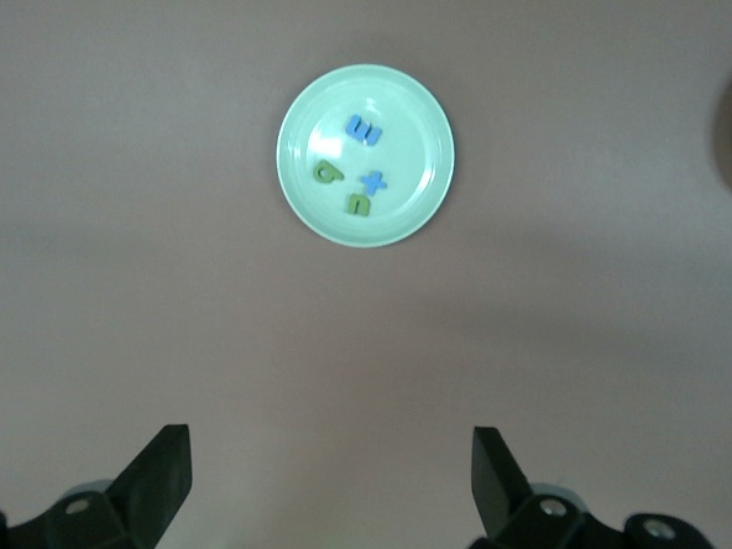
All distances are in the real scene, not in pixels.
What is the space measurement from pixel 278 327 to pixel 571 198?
389mm

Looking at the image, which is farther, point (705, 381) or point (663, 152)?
point (705, 381)

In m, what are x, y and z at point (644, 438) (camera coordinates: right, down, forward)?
(0.363, 0.214, 0.624)

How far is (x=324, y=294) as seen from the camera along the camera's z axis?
23.59 inches

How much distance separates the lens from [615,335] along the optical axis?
597 mm

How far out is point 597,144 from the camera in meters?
0.55

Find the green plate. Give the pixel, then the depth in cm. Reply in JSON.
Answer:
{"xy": [443, 156], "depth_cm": 54.0}

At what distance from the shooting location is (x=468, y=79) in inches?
21.31

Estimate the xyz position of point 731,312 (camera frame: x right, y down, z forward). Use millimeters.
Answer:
(447, 46, 586)

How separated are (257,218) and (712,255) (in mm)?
549

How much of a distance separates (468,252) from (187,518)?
1.763 feet

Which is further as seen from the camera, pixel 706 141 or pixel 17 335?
pixel 17 335

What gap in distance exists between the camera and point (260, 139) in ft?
1.85

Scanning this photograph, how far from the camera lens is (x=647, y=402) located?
2.014 feet

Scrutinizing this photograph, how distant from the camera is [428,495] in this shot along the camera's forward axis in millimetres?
651

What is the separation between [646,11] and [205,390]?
27.11 inches

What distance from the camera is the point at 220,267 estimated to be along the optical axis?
1.957 ft

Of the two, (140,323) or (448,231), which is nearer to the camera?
(448,231)
